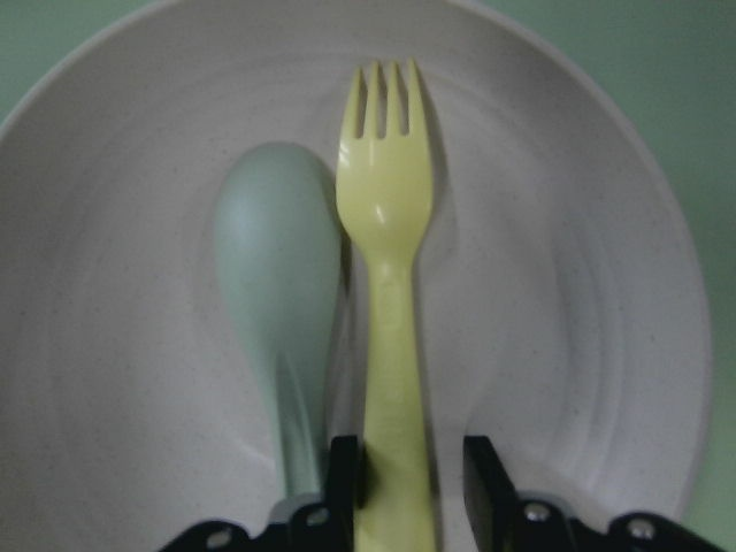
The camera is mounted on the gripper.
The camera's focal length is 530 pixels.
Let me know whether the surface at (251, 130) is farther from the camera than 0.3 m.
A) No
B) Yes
A
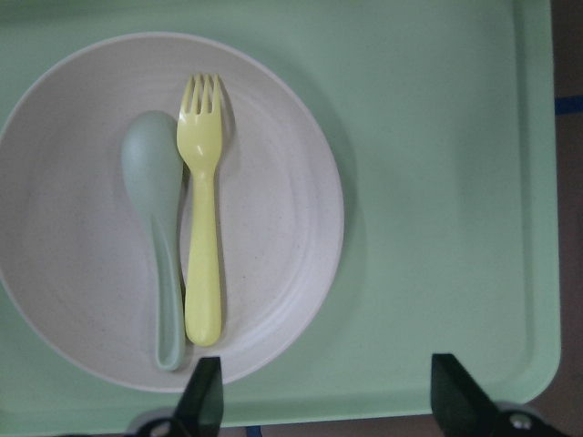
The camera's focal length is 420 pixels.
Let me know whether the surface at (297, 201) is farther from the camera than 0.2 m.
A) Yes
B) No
A
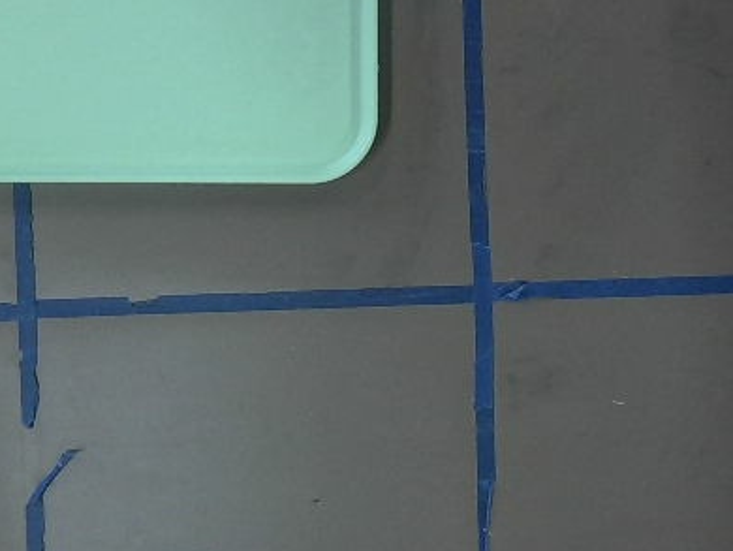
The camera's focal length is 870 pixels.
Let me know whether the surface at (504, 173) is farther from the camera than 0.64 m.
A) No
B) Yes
A
